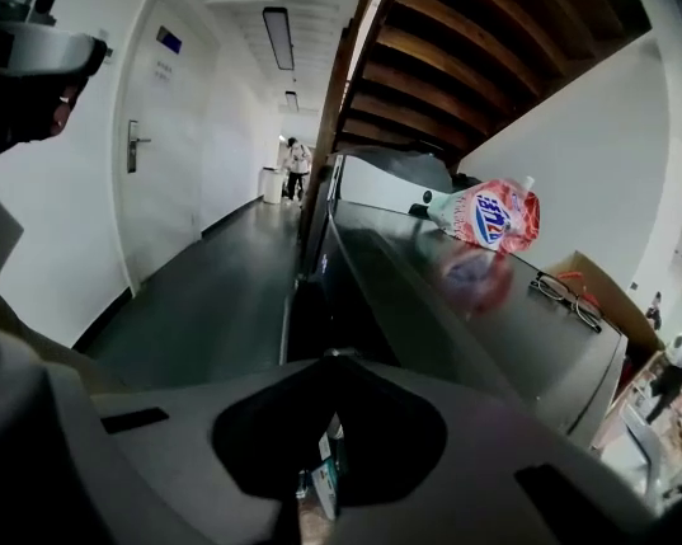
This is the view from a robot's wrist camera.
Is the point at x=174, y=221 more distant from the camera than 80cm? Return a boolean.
true
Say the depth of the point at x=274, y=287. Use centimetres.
151cm
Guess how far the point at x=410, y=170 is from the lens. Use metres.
0.66m
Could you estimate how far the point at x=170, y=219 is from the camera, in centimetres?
131cm
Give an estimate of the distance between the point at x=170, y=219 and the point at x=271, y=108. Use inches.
152in
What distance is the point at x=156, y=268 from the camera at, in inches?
48in
